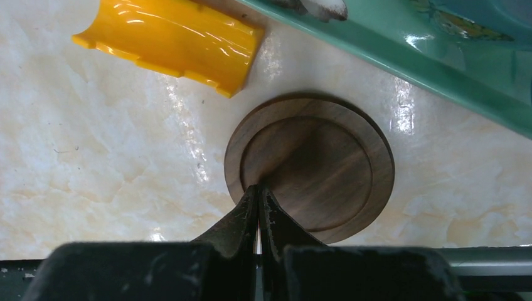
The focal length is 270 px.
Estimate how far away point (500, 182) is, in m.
0.131
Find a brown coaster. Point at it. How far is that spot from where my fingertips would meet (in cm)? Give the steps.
Where the fingertips would meet: at (258, 189), depth ≈ 14.9 cm
Brown coaster: at (307, 147), depth ≈ 13.8 cm
Forward = object depth − fingertip depth = 13.8 − 14.9 = -1.1 cm
Right of the fingertips ≈ 2.5 cm
Down from the fingertips ≈ -2.3 cm
Total distance = √(forward² + right² + down²) = √((-1.1)² + 2.5² + (-2.3)²) = 3.6 cm
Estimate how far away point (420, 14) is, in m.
0.106
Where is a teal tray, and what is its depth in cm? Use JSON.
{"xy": [477, 72], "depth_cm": 10.9}
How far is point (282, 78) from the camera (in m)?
0.132
